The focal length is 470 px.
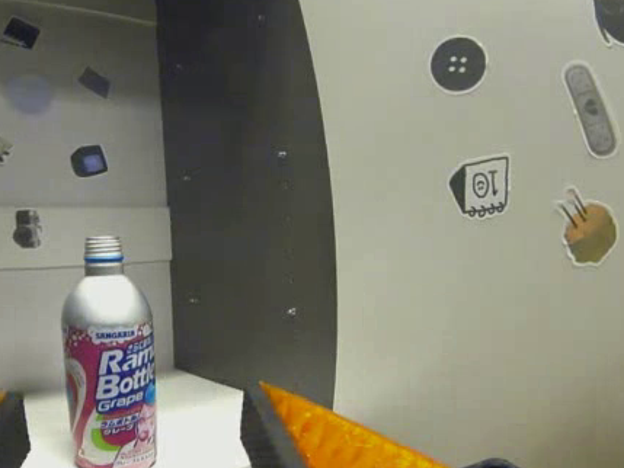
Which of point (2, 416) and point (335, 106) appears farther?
point (335, 106)

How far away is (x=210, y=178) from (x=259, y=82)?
0.436 feet

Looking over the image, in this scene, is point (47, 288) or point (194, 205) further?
point (194, 205)

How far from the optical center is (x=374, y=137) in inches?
13.63

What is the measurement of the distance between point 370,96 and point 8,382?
1.542 feet

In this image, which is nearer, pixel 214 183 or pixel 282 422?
pixel 282 422

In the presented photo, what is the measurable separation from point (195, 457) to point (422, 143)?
12.13 inches

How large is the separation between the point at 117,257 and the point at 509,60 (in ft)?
0.98

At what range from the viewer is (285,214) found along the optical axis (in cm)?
42.5

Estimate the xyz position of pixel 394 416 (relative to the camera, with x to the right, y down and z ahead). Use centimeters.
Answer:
(7.6, 15.7, 33.7)

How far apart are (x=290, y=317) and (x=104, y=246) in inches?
7.84

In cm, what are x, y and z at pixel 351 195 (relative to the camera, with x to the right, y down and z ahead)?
(3.2, -3.3, 36.5)

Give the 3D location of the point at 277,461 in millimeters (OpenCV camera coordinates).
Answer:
(-3, 69, 114)

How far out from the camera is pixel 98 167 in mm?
485

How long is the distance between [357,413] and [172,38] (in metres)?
0.52

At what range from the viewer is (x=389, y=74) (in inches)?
13.01

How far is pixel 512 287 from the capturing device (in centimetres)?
28.5

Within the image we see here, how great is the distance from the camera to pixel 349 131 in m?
0.36

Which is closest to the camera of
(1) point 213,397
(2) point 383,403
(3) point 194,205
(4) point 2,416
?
(4) point 2,416

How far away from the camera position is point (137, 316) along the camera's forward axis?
28.1 centimetres

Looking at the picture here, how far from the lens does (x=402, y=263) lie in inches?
13.34

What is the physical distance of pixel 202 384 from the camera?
0.49 meters

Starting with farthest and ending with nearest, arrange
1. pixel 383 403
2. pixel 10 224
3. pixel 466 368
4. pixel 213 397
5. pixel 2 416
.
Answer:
pixel 213 397
pixel 10 224
pixel 383 403
pixel 466 368
pixel 2 416
